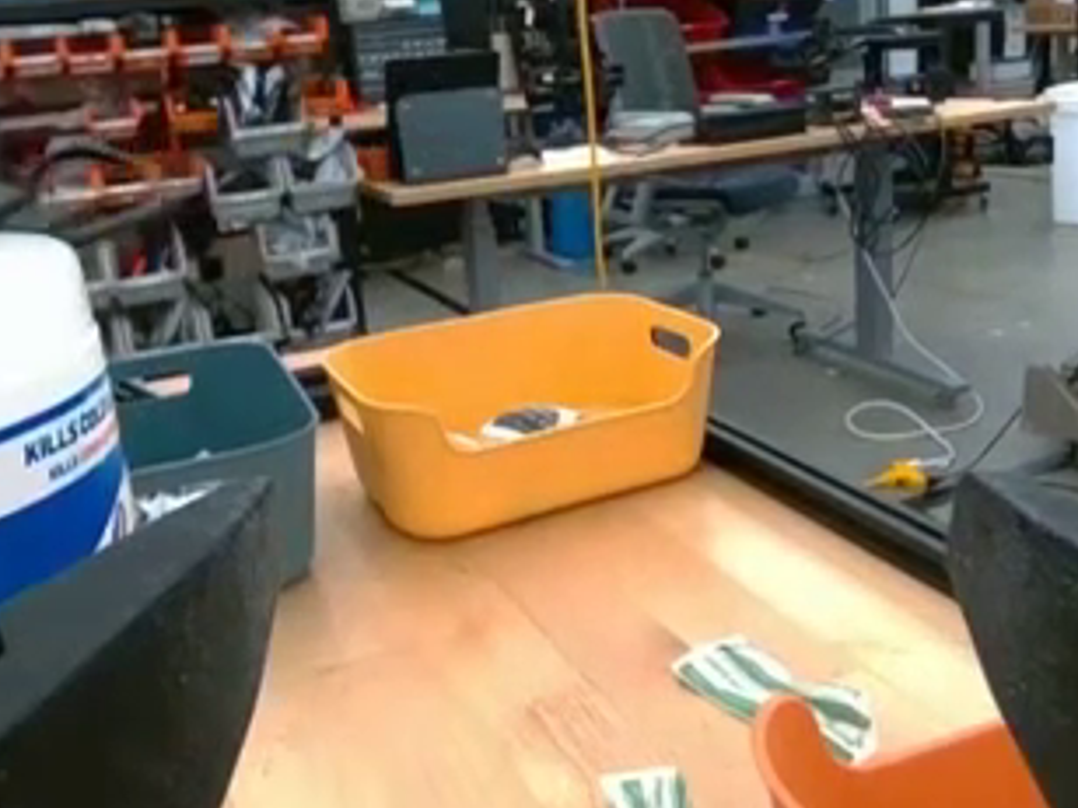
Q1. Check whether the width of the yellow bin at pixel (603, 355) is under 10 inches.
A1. Yes

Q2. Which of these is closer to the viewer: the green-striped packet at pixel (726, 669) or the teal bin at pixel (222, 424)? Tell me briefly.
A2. The green-striped packet, I think.

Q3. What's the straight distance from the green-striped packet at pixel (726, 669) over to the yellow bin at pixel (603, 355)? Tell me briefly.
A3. Around 11.5 inches.

